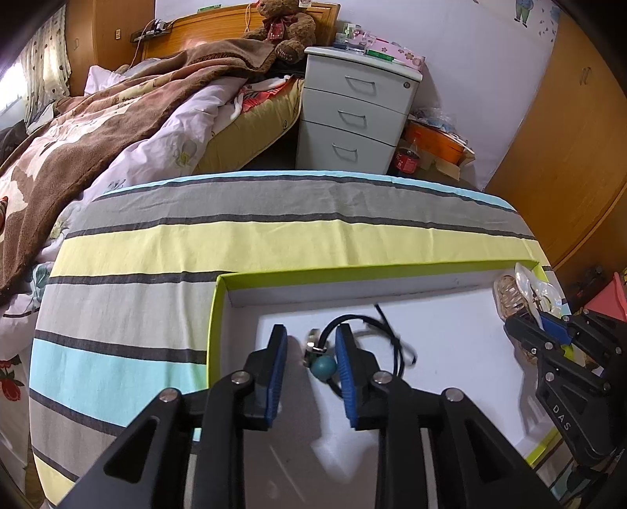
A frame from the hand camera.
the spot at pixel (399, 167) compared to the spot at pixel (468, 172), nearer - The spot at pixel (399, 167)
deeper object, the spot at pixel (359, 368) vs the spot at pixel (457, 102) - The spot at pixel (457, 102)
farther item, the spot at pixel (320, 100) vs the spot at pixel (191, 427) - The spot at pixel (320, 100)
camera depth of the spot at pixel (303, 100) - 0.727 metres
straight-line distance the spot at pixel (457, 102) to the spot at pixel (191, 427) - 1.392 metres
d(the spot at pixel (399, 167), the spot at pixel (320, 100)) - 0.429 metres
